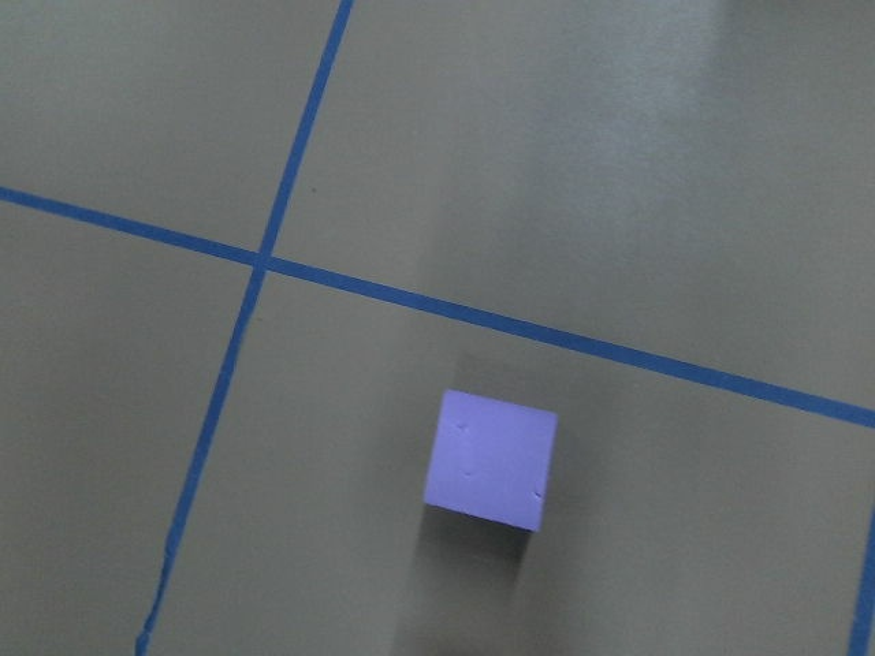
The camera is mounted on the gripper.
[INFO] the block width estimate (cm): 6
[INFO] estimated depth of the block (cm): 33
